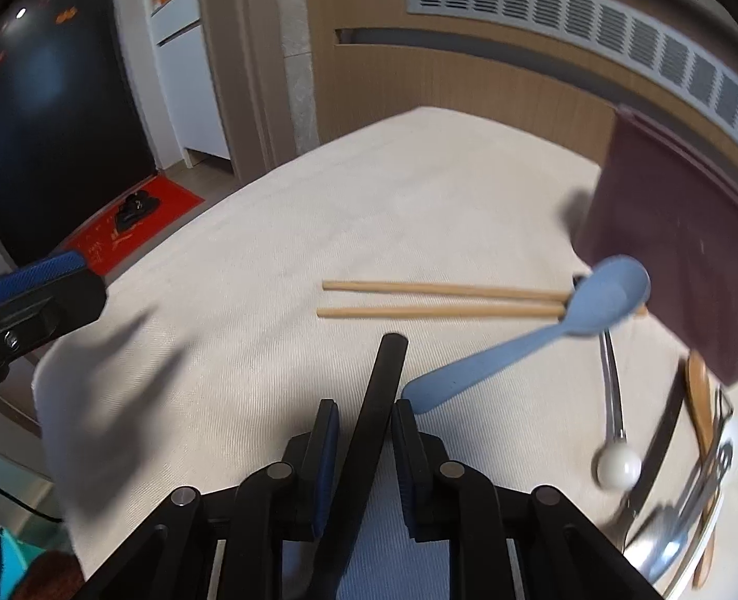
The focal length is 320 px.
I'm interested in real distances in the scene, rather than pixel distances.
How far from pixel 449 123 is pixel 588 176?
17.1 centimetres

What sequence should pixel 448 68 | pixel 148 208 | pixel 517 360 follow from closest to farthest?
pixel 517 360, pixel 448 68, pixel 148 208

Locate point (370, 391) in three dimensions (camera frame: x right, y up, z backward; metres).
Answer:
(0.001, -0.038, -0.128)

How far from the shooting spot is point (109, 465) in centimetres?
10.0

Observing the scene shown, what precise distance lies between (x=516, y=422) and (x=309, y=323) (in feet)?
0.346

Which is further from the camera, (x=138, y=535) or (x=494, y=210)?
(x=494, y=210)

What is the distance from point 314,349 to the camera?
144 millimetres

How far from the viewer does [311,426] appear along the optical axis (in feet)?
0.393

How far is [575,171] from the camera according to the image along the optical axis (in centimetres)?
27.0

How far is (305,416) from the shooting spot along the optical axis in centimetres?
12.3

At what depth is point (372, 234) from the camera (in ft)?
0.642

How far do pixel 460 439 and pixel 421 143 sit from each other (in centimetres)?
27.6

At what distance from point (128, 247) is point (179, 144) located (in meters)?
0.763

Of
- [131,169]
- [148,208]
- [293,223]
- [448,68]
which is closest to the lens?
[293,223]

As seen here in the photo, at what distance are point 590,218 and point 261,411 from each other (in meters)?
0.218

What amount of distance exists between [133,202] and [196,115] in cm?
51.3

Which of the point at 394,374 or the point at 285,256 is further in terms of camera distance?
the point at 285,256

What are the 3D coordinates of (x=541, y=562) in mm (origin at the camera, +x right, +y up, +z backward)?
(38, -56, -44)

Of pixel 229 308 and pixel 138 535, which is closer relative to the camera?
pixel 138 535

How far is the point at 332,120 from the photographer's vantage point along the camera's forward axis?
1.721ft

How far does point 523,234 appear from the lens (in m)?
0.198

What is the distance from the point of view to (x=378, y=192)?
0.748ft

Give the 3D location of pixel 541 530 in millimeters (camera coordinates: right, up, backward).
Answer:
(40, -51, -50)
